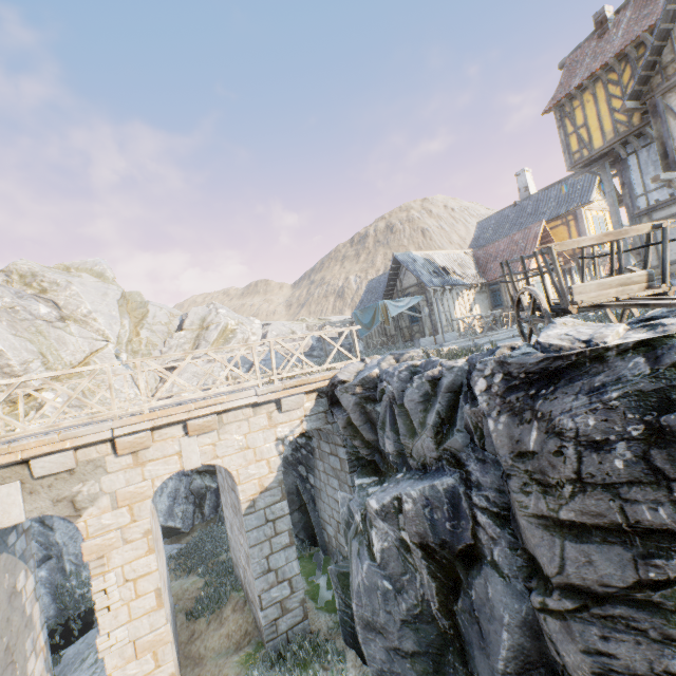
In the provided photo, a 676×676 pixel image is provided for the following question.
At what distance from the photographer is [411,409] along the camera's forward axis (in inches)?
247

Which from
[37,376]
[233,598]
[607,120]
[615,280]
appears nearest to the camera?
[615,280]

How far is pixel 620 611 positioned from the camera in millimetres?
3492

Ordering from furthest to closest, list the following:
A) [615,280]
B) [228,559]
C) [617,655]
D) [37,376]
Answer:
[228,559] > [37,376] > [615,280] > [617,655]

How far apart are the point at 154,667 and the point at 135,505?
3.28 m

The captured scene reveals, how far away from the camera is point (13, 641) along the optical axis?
24.4 feet

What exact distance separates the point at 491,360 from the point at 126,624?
28.4ft

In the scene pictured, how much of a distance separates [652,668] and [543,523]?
1435 mm

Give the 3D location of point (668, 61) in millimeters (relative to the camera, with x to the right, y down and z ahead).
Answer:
(10460, -8753, 10711)

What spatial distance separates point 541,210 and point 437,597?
27.6 m

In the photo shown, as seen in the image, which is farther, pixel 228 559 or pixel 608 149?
pixel 608 149

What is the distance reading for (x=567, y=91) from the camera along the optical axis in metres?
15.0

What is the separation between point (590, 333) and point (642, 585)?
2.65 metres

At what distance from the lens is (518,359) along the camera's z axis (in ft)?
14.6

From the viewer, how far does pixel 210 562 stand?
13.2 meters

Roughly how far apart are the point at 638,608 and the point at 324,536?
1016 cm

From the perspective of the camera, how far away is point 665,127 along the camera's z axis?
36.2 feet

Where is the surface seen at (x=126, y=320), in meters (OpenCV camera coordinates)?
(-16.55, -1.36, 26.41)

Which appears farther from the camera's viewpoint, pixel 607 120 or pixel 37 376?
pixel 607 120

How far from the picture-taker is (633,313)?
5.76 m

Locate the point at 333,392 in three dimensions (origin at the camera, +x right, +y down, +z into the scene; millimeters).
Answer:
(-129, 1477, 9180)

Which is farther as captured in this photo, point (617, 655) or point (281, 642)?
point (281, 642)

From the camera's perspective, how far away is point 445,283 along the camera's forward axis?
69.5ft
